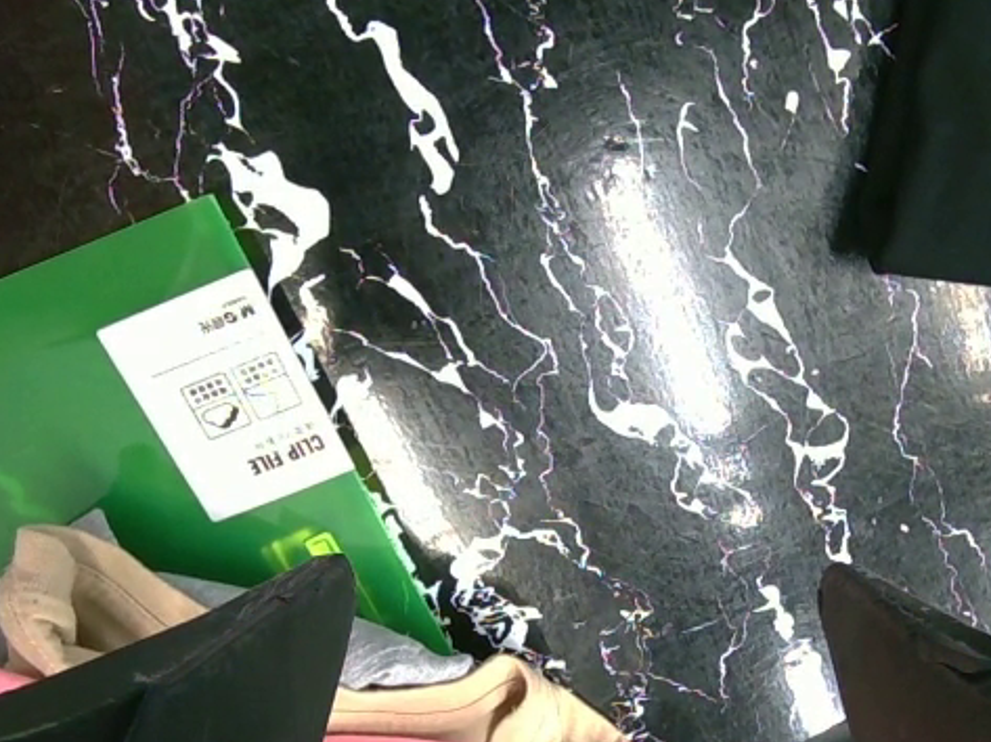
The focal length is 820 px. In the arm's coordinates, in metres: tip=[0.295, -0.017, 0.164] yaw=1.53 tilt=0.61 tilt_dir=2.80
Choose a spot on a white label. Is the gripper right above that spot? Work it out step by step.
White label: at (210, 367)
Spot straight below the gripper: (504, 411)
Gap right in the picture: about -0.094 m
Gap up in the picture: about 0.019 m
Picture right, in the arm's axes = (cos(yaw), sin(yaw)) = (cos(1.53), sin(1.53)) = (0.041, 0.999)
Picture up, in the arm's axes = (-sin(yaw), cos(yaw)) = (-0.999, 0.041)
Move = gap right * picture right + gap up * picture up = -0.094 * (0.041, 0.999) + 0.019 * (-0.999, 0.041) = (-0.023, -0.093) m
New position = tip + move = (0.295, -0.017) + (-0.023, -0.093) = (0.272, -0.110) m
Length of the move = sqrt((-0.023)^2 + (-0.093)^2) = 0.096 m
Lined up (within 0.02 m)? 0.096 >= 0.02, so no
